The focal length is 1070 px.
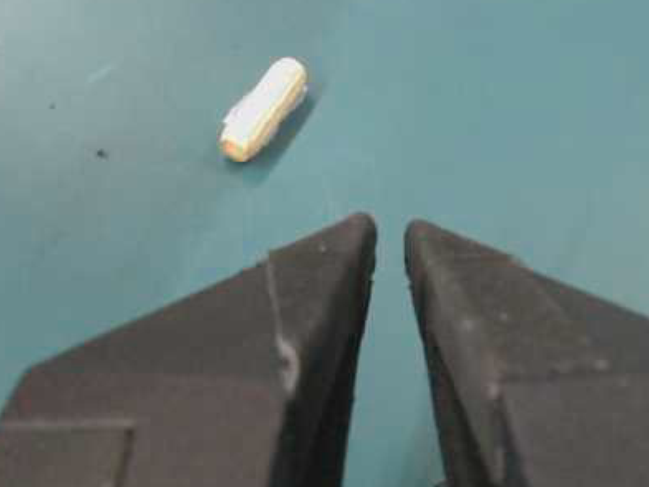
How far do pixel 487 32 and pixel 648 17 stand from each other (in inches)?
1.74

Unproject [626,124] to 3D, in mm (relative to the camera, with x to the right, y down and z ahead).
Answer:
(69, -27, 242)

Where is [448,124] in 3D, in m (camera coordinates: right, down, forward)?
(0.027, -0.026, 0.233)

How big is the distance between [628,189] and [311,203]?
7.2 cm

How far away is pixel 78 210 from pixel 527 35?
11.2 centimetres

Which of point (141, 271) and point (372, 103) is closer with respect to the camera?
point (141, 271)

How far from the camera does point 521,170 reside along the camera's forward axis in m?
0.230

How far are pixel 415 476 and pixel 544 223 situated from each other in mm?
63

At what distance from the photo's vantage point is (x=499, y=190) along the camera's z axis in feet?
0.744

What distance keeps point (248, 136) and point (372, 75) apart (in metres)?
0.036

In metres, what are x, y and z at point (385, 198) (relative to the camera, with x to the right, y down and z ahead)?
(0.013, -0.009, 0.220)

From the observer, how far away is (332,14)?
242 millimetres

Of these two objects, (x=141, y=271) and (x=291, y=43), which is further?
(x=291, y=43)

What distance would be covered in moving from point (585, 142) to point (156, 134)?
0.309ft

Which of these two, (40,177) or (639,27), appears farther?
(639,27)

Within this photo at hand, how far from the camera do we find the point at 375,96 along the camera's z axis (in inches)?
9.16

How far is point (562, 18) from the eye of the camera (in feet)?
0.836

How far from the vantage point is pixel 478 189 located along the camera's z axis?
22.6 centimetres

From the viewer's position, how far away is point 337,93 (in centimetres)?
23.1

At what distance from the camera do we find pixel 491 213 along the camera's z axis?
22.4 centimetres

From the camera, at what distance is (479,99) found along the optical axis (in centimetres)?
23.8
